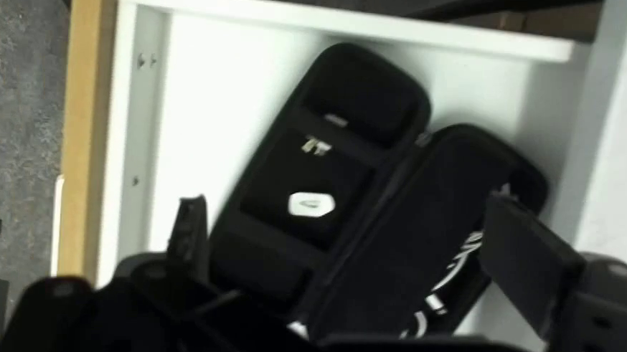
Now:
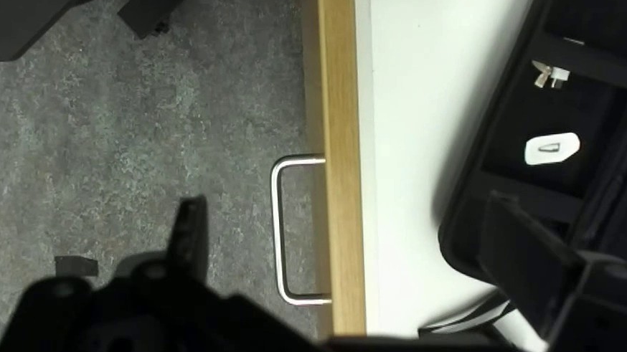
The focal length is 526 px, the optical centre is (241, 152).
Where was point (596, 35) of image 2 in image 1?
[354, 118]
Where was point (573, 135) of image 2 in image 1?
[330, 196]
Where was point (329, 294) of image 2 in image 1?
hidden
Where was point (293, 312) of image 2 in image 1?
hidden
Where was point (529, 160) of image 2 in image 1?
[291, 211]
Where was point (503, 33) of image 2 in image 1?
[282, 99]
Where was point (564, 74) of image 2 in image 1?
[327, 146]
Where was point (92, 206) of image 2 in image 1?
[5, 167]
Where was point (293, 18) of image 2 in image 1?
hidden
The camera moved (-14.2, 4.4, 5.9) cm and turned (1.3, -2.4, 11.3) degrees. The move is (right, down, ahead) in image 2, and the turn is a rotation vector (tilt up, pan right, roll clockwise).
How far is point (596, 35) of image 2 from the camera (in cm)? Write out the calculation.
Same point in image 1: (354, 118)
Lens distortion: small
Without the rotation = (354, 118) rotated by (-1.3, 2.4, -11.3) degrees = (369, 106)
Shift in x = 369 - 596 = -227 px
Pixels from centre = 369 - 241 = 128 px
Depth = (focal length × move right - pixels from centre × move ahead) / shift = (526 × (-14.2) - 128 × 5.9) / (-227) = (-7469.2 - 755.2) / (-227) = -8224.4 / (-227) = 36.2 cm
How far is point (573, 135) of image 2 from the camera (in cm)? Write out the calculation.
Same point in image 1: (330, 196)
Lens distortion: small
Without the rotation = (330, 196) rotated by (-1.3, 2.4, -11.3) degrees = (361, 188)
Shift in x = 361 - 573 = -212 px
Pixels from centre = 361 - 241 = 120 px
Depth = (focal length × move right - pixels from centre × move ahead) / shift = (526 × (-14.2) - 120 × 5.9) / (-212) = (-7469.2 - 708) / (-212) = -8177.2 / (-212) = 38.6 cm
